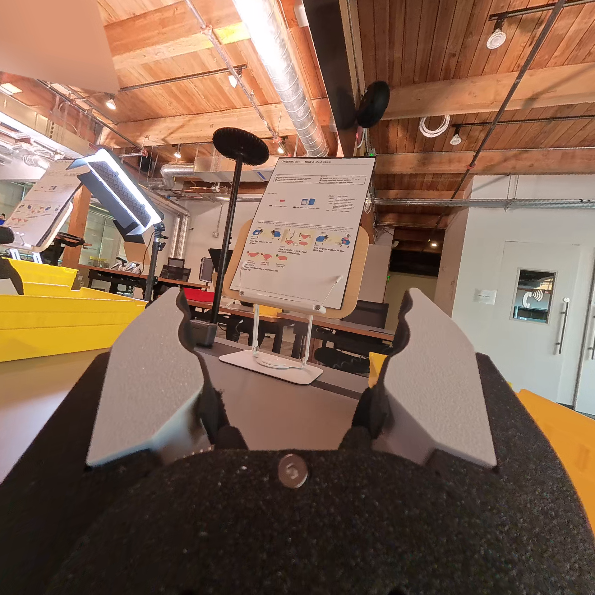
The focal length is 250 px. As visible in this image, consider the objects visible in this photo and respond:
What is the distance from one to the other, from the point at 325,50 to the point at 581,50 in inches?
96.59

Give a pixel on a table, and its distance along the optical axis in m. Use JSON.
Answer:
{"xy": [37, 380], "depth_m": 0.336}

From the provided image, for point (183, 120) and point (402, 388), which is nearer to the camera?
point (402, 388)

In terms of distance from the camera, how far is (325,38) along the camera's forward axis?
159.4cm

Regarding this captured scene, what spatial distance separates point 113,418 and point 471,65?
3806mm

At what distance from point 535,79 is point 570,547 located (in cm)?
390.1

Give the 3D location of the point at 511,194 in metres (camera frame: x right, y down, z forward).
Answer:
(3.265, -1.571, 3.811)

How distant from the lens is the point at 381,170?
4.043m

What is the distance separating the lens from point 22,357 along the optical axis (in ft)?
1.271

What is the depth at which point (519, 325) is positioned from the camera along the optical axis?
12.722ft

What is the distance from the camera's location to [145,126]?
4.220 meters

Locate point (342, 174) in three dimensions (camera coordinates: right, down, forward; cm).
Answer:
(12.2, -33.0, 67.2)

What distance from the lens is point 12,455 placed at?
0.677ft

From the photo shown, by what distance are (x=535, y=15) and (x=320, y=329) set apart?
307.2cm

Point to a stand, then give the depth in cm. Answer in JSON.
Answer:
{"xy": [272, 369], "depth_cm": 57.6}

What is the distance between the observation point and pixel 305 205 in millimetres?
658

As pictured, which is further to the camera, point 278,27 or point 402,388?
point 278,27

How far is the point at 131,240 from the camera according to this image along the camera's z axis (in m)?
2.699

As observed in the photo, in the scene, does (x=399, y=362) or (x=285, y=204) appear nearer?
(x=399, y=362)
